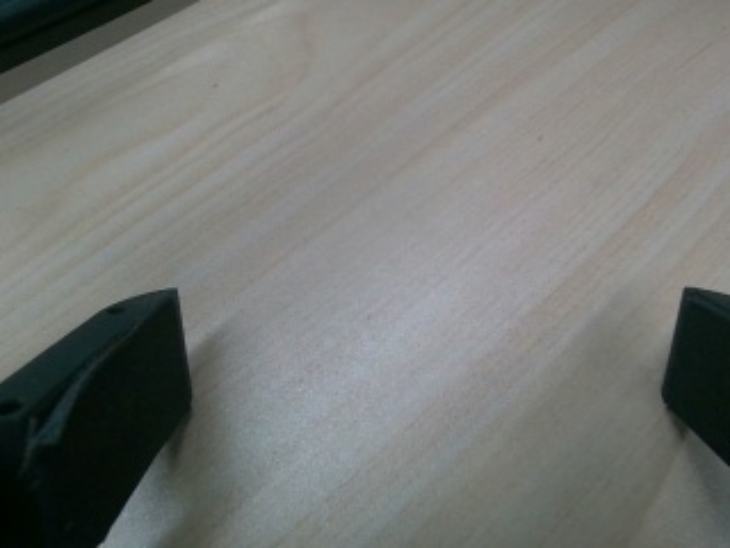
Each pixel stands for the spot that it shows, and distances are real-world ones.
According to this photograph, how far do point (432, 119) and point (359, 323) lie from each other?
77mm

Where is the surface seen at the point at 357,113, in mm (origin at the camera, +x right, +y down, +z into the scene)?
(-3, -55, 171)

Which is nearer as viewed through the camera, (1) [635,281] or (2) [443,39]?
(1) [635,281]

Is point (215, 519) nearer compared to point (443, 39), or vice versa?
point (215, 519)

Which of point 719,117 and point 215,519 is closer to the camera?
point 215,519

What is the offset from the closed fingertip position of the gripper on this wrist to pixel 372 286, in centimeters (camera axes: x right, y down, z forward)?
(-1.0, -0.4, 2.6)

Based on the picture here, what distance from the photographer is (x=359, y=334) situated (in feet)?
0.434

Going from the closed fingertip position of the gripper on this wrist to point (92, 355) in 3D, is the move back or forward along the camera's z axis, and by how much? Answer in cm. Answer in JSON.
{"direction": "back", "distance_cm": 4.4}

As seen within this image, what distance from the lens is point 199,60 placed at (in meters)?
0.186

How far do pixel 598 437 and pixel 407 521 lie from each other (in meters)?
0.050

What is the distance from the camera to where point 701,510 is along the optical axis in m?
0.108

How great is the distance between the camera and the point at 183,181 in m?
0.157

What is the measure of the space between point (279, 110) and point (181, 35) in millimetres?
60

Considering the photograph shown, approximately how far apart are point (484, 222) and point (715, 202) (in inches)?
2.80

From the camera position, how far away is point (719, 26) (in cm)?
18.5

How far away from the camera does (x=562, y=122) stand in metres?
0.165

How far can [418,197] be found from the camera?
0.152m

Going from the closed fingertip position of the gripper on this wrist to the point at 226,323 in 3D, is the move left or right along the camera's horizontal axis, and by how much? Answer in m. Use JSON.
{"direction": "left", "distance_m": 0.050}

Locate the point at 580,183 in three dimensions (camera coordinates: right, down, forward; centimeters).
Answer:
(6.7, -2.8, 15.3)

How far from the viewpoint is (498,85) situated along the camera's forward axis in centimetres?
17.3

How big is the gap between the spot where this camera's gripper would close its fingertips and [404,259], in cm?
3.2

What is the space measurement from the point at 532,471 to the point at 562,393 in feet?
0.068

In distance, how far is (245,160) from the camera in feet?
0.529

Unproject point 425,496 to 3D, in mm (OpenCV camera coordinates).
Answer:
(14, 51, 112)

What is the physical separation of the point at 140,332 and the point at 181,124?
110 mm
